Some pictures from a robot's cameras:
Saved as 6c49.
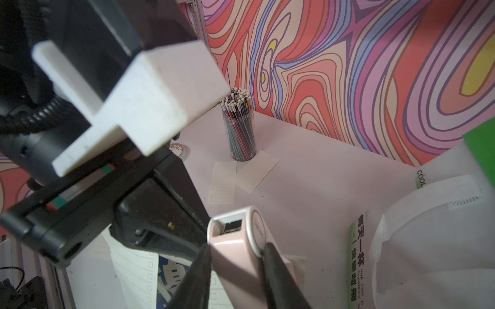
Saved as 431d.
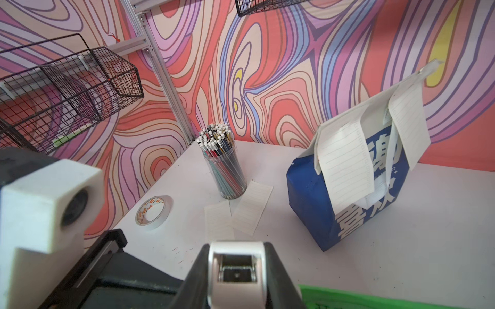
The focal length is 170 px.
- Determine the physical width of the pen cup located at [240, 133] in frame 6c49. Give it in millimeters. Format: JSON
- {"estimate_mm": 72}
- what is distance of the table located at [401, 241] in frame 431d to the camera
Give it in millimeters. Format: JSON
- {"estimate_mm": 327}
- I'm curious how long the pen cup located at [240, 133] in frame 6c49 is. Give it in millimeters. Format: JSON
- {"estimate_mm": 200}
